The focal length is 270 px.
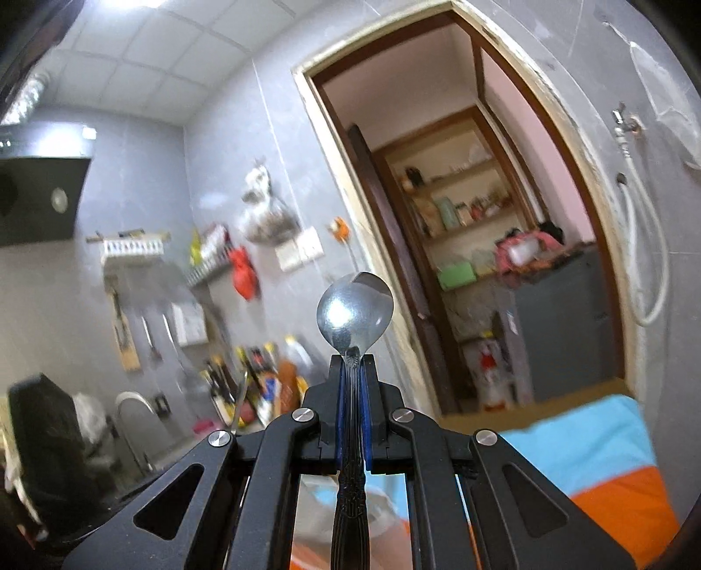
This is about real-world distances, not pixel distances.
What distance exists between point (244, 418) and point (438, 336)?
3.350 feet

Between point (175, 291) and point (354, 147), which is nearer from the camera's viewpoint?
point (175, 291)

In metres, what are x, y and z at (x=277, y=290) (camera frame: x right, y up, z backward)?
(-0.243, 0.010, -0.918)

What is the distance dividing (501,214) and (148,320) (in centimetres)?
216.2

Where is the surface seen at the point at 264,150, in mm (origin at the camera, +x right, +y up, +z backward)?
(-313, 541, -883)

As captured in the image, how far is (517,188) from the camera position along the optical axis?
1.483 metres

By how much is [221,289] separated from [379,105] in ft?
5.590

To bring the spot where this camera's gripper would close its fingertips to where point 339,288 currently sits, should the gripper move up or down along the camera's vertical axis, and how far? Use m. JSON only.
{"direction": "up", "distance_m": 0.039}

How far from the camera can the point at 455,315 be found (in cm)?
186.6

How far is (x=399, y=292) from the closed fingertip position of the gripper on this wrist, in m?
0.667

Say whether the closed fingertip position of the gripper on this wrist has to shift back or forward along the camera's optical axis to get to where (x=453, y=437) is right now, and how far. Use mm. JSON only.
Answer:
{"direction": "back", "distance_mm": 59}

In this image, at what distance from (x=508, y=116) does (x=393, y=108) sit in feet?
3.036

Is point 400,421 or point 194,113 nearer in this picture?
point 400,421

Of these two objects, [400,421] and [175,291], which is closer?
[400,421]

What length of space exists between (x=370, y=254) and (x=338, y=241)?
106mm

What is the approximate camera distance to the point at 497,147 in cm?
149.7

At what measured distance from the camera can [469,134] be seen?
169.8cm

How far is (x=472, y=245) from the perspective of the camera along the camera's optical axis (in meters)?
1.815

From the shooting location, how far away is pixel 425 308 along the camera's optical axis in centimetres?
137.1

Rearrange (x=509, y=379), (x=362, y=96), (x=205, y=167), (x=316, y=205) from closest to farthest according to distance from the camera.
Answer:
(x=316, y=205), (x=205, y=167), (x=509, y=379), (x=362, y=96)

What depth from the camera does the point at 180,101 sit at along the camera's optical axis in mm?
954

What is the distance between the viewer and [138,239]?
738 mm

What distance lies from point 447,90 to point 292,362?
2.187 meters

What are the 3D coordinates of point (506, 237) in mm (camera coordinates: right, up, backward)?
(1114, 388, -1625)

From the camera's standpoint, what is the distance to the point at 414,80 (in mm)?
1433

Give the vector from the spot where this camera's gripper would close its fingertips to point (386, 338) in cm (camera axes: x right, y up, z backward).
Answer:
(11.3, -9.5, -64.0)

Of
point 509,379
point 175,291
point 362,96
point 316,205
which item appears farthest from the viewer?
point 362,96
